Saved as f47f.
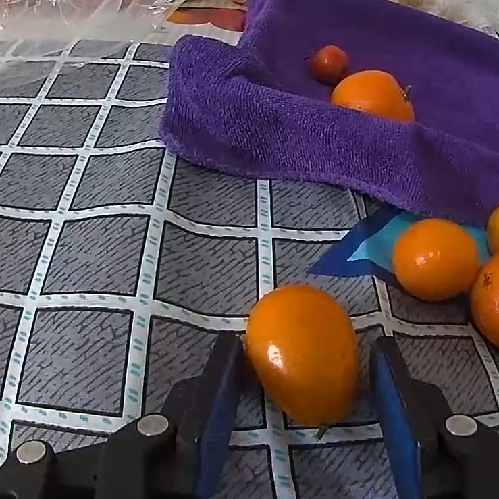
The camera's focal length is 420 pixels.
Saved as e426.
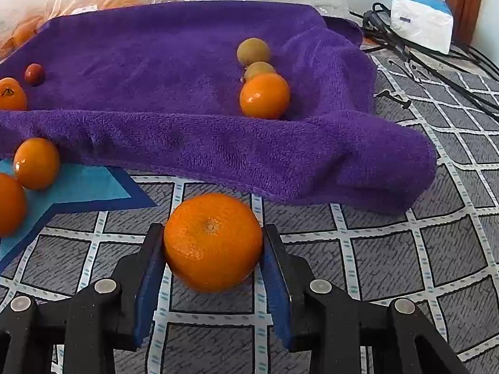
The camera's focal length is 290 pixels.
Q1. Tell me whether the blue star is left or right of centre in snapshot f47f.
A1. right

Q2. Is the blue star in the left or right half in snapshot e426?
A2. left

